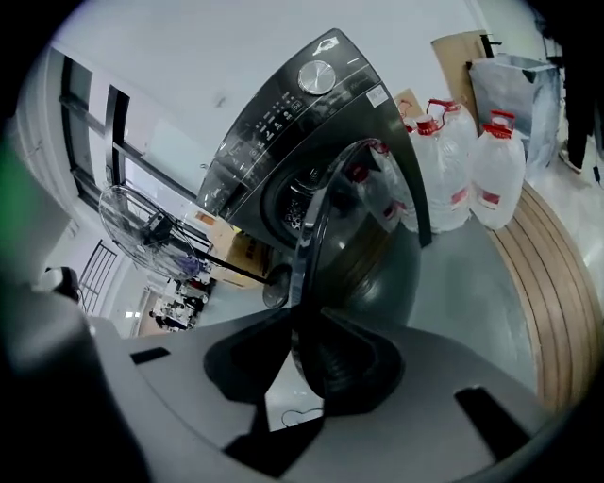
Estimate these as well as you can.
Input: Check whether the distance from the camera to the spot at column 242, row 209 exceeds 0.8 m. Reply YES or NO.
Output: NO
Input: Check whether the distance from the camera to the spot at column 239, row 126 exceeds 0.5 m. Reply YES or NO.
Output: NO
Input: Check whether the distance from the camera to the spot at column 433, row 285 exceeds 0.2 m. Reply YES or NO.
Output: YES
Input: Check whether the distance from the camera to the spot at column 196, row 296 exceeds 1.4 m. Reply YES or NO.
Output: YES
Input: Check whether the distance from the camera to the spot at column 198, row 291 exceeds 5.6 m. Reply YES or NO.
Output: NO
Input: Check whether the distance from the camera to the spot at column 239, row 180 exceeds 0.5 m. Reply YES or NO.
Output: NO
